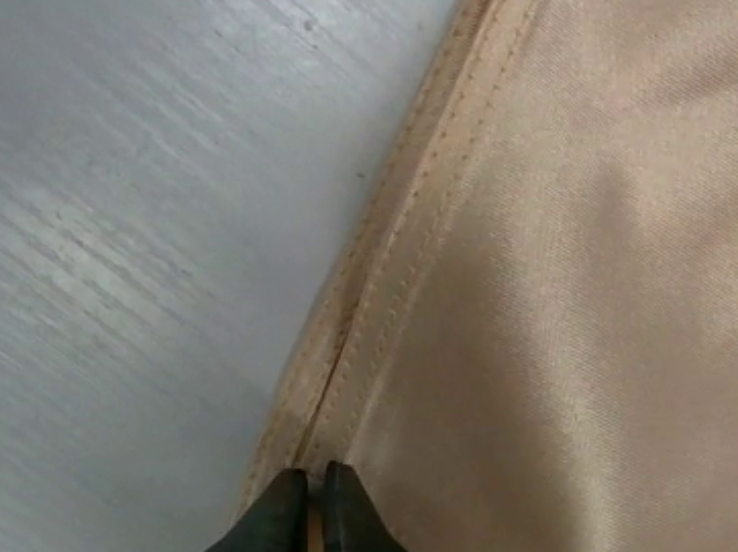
Would you need to slide right to line up with the cloth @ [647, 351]? Yes or no? Answer: Yes.
What's the approach-axis offset to the cloth from the fingertips? (in inches) Answer: 0.7
